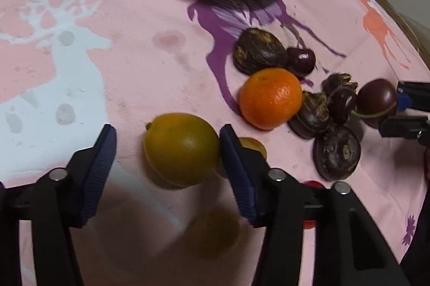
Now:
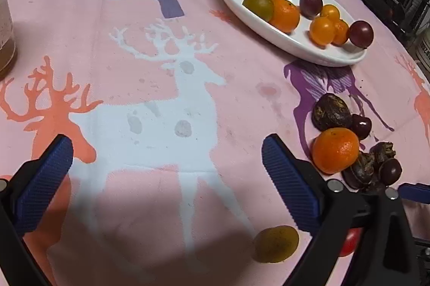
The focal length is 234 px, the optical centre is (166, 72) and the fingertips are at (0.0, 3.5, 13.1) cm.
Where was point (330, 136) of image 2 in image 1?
[258, 84]
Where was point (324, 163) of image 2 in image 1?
[257, 119]
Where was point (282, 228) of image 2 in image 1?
[216, 216]
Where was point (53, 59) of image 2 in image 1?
out of view
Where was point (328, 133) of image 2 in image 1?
[256, 80]
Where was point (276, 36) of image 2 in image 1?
out of view
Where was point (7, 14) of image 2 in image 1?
out of view
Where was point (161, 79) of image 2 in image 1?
[37, 61]
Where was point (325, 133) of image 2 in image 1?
[251, 80]
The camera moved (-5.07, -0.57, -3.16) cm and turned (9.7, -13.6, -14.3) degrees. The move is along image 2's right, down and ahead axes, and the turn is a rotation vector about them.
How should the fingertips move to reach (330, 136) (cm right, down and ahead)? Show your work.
Match in image 1: (258, 84)
Lens distortion: too large to triangulate
Depth by eye ~ 15.0 cm
Right of the camera ~ 13.3 cm
Down from the camera ~ 5.2 cm
Offset = (right, down, depth) - fingertips = (13.3, 5.2, 15.0) - (0.0, 3.5, 13.1) = (13.3, 1.7, 1.9) cm
Between the fingers? no
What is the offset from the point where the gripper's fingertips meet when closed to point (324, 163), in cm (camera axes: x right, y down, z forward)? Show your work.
Match in image 1: (257, 119)
Lens distortion: too large to triangulate
Depth by eye ~ 14.4 cm
Right of the camera ~ 12.5 cm
Down from the camera ~ 7.2 cm
Offset = (right, down, depth) - fingertips = (12.5, 7.2, 14.4) - (0.0, 3.5, 13.1) = (12.5, 3.7, 1.3) cm
Between the fingers? no
